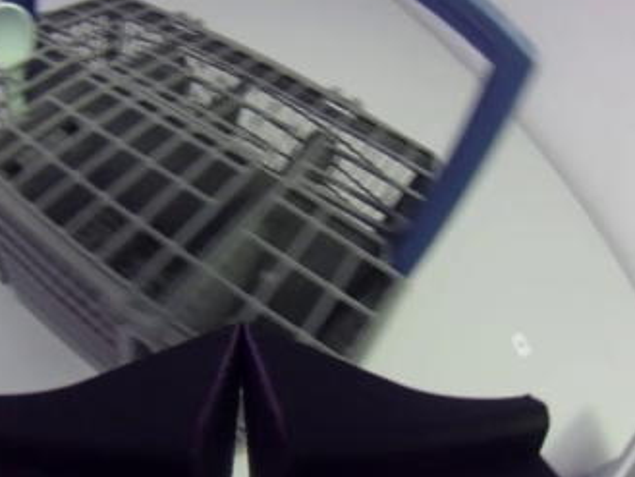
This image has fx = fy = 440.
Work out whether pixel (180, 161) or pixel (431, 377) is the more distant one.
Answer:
pixel (431, 377)
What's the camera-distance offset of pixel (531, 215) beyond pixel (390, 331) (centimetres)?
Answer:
15.1 cm
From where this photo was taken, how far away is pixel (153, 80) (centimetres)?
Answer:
17.5 cm
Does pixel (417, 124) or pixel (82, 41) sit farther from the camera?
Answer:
pixel (417, 124)
